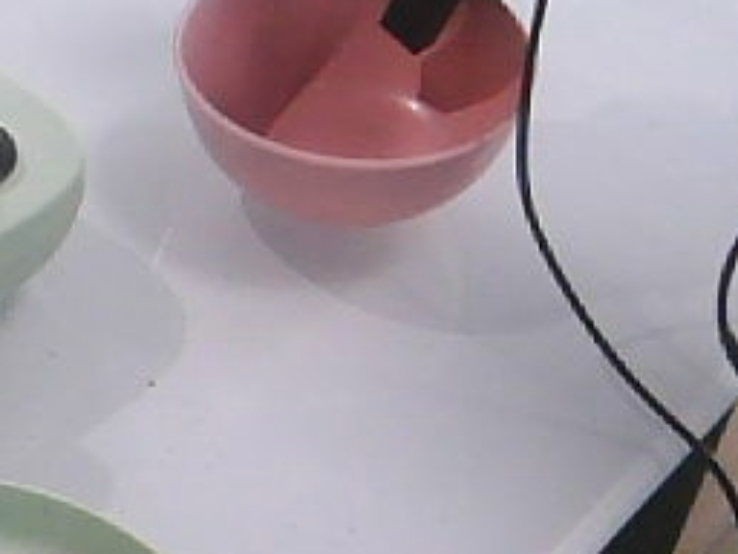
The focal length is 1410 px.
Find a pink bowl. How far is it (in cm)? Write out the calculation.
Pixel: (332, 125)
Edges: (183, 86), (517, 86)
Size in the image = 517 − 183 = 334 px
True size ≈ 13.2 cm
Distance from the camera = focal length × true size ÷ size in the image = 1410 × 13.2 ÷ 334 = 55.7 cm
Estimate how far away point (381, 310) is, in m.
0.520
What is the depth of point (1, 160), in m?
0.457
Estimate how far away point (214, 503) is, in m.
0.446
